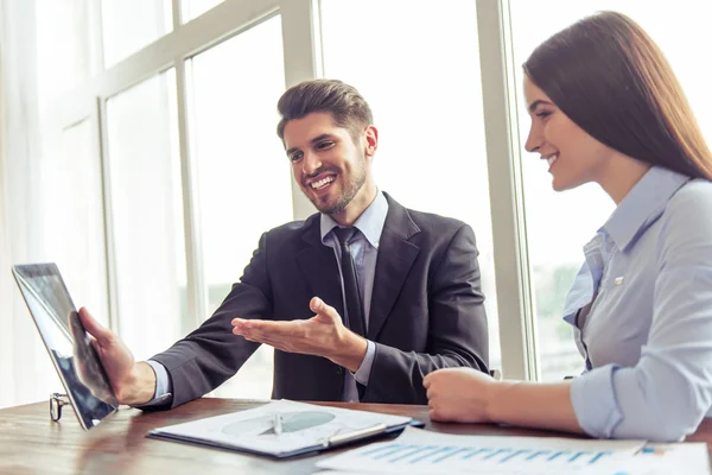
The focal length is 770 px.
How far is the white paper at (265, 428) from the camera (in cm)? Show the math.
Endpoints: (152, 430), (403, 428)
Physical size ≈ 36.9 cm
Size in pixels = sqrt((403 - 152)^2 + (430 - 428)^2) = 251 px
Depth = focal length * physical size / size in pixels = 770 * 36.9 / 251 = 113.2 cm
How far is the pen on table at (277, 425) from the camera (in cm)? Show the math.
Endpoints: (276, 413), (277, 435)
Physical size ≈ 3.1 cm
Size in pixels = sqrt((277 - 276)^2 + (435 - 413)^2) = 22 px
Depth = focal length * physical size / size in pixels = 770 * 3.1 / 22 = 108.5 cm
